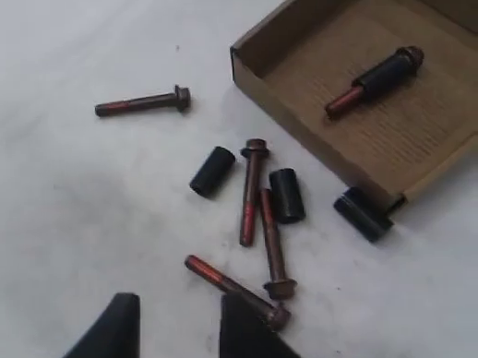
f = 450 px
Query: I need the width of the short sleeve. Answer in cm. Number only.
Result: 1.9
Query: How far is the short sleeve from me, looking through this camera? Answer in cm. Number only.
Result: 30.6
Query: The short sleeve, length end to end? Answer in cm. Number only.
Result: 3.6
